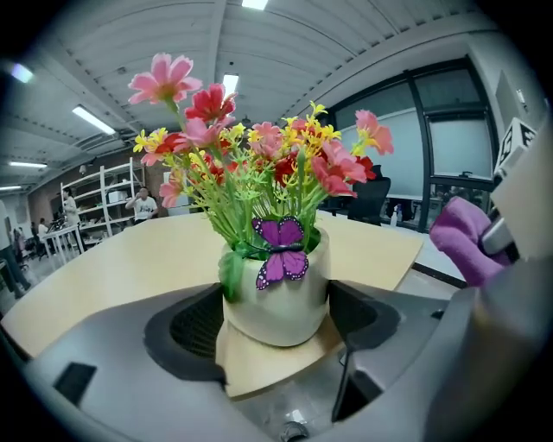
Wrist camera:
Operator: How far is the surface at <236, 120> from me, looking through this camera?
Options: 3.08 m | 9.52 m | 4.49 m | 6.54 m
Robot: 3.08 m
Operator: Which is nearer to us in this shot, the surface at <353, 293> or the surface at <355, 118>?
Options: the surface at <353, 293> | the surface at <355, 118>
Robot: the surface at <353, 293>
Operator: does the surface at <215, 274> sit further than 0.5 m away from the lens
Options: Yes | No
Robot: No
